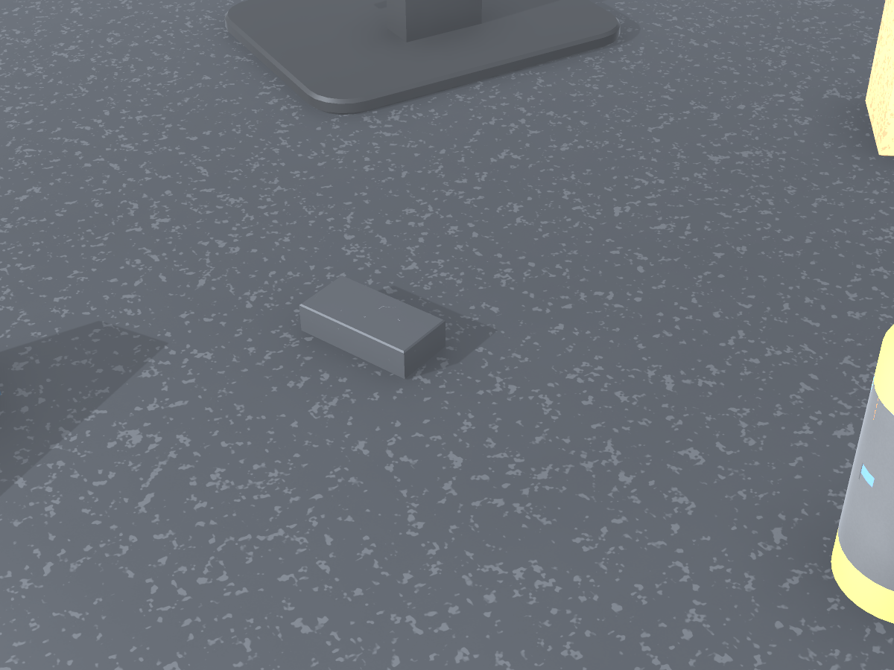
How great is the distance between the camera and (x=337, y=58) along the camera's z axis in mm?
808

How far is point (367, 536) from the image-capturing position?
19.55 inches

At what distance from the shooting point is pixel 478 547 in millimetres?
491

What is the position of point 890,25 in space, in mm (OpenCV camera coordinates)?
(242, -169, 721)

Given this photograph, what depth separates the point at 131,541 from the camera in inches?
19.50

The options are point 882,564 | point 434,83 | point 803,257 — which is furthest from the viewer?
point 434,83

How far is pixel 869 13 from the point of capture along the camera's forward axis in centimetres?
88.1

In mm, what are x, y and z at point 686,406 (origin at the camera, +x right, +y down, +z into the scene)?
(101, 30, 556)

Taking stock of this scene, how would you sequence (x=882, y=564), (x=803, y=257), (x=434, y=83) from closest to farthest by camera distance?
(x=882, y=564) → (x=803, y=257) → (x=434, y=83)

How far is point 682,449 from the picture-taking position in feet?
1.753

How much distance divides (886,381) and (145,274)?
362 mm

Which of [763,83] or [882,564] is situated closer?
[882,564]

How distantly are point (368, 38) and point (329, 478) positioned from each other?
15.47 inches

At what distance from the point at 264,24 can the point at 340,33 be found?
52 mm

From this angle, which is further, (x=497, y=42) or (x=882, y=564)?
(x=497, y=42)

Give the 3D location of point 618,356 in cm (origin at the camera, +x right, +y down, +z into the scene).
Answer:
(7.6, 0.9, 58.4)

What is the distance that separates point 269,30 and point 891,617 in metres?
0.550

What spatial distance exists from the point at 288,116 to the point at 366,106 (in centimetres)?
4.5

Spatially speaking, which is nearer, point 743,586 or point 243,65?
point 743,586

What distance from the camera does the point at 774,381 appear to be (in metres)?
0.569

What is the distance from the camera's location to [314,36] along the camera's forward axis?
0.834 meters

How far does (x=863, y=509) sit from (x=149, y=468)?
272 millimetres

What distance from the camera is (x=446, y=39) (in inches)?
32.62
